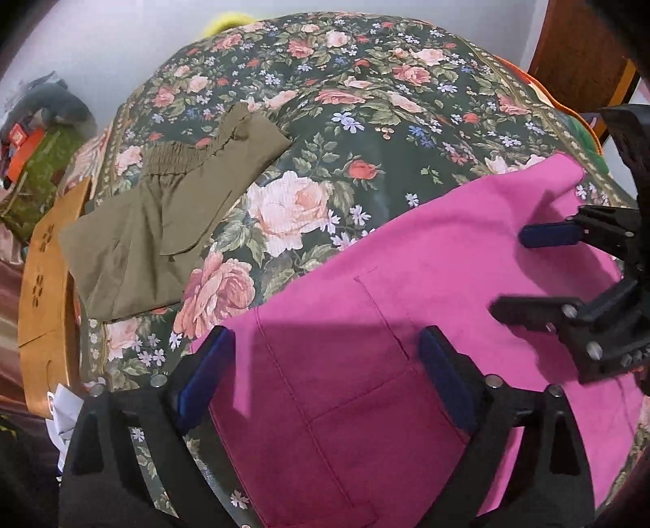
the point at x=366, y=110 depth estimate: 7.2 in
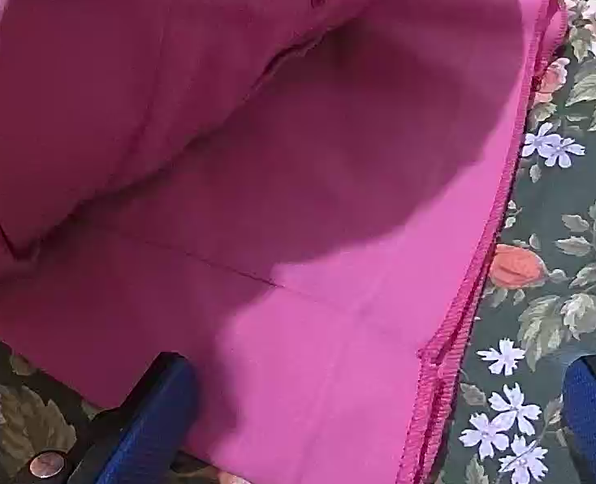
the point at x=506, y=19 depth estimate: 7.7 in
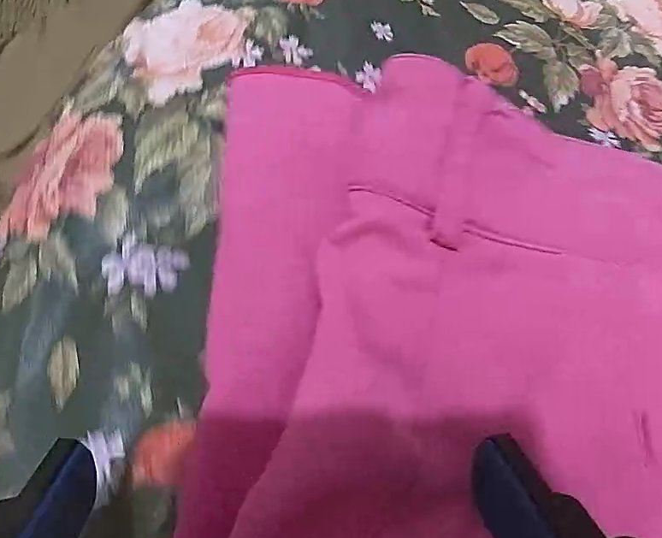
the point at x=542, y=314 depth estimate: 4.9 in
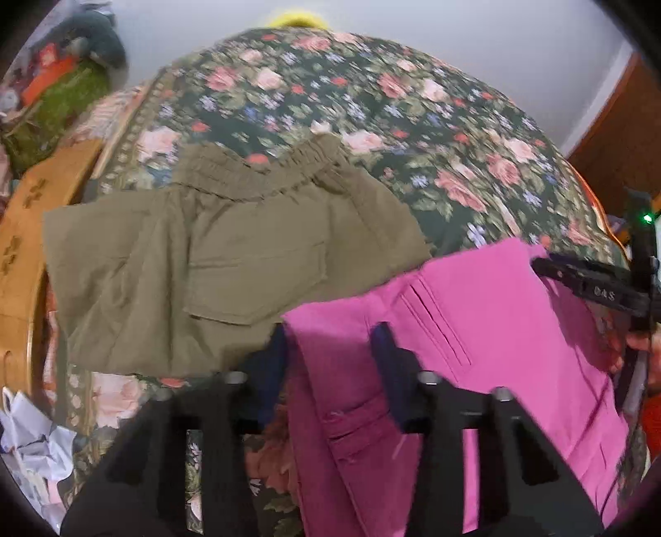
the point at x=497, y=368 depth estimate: 4.3 in
